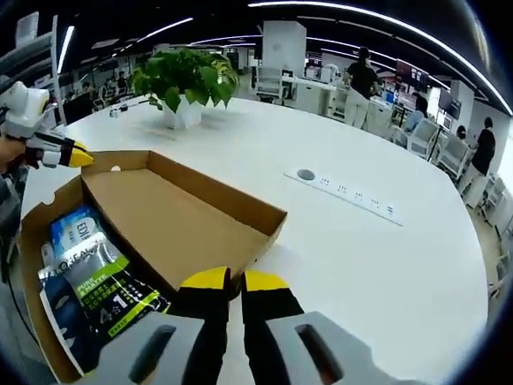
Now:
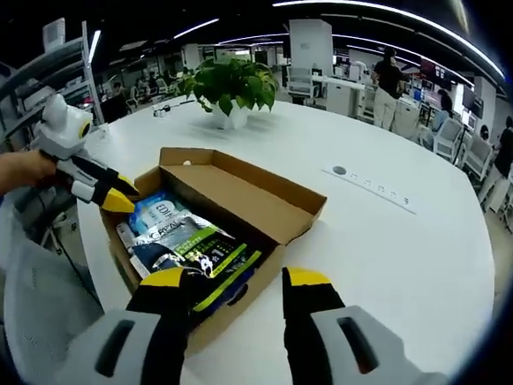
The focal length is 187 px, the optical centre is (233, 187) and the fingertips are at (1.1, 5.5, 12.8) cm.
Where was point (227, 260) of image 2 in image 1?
[131, 313]
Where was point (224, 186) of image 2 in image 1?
[156, 199]
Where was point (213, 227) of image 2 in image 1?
[122, 262]
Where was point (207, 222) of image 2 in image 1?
[118, 252]
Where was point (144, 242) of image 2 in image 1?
[51, 274]
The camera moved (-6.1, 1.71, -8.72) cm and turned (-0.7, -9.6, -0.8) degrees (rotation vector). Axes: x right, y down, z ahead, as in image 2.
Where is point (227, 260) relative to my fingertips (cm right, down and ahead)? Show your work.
In image 1: (131, 313)
Lens distortion: too large to triangulate
Estimated depth ≈ 21.4 cm
Right of the camera ≈ -0.8 cm
Down from the camera ≈ 8.8 cm
Offset = (right, down, depth) - fingertips = (-0.8, 8.8, 21.4) - (1.1, 5.5, 12.8) = (-1.9, 3.3, 8.6) cm
Is that point where the fingertips would close? no
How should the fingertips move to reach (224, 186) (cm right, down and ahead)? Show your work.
In image 1: (156, 199)
Lens distortion: too large to triangulate
Estimated depth ≈ 34.2 cm
Right of the camera = (x - centre x) * depth / focal length = (224 - 233) * 34.2 / 187 = -1.6 cm
Down from the camera = (y - centre y) * depth / focal length = (186 - 187) * 34.2 / 187 = -0.2 cm
Offset = (right, down, depth) - fingertips = (-1.6, -0.2, 34.2) - (1.1, 5.5, 12.8) = (-2.7, -5.7, 21.4) cm
Is that point where the fingertips would close? no
